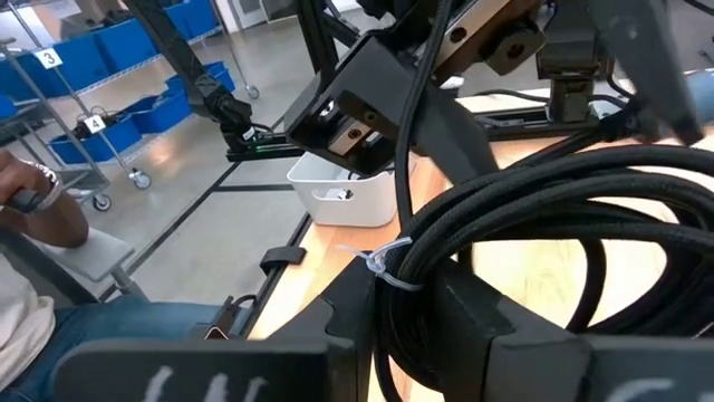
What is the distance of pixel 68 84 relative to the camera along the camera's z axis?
2308 millimetres

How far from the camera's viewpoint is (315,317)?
65 millimetres

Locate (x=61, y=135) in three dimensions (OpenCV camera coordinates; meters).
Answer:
(-2.205, -0.496, 2.662)

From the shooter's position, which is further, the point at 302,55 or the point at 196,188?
the point at 302,55

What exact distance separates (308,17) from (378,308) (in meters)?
0.534

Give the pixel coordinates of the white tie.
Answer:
(377,266)

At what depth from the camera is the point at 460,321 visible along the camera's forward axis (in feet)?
0.228

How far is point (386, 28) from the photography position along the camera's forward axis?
0.142 meters

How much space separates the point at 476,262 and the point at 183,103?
10.774 ft

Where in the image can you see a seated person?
(20, 321)

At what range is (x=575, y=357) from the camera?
0.125 feet

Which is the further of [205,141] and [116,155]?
[205,141]

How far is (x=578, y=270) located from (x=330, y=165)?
364mm

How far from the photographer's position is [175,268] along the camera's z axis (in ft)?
6.169

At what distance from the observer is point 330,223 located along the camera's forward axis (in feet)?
1.644

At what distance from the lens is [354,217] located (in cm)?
47.5

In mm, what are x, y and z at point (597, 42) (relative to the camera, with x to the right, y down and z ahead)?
(300, -199, 447)

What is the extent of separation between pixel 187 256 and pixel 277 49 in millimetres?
3924

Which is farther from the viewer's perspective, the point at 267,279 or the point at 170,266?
the point at 170,266
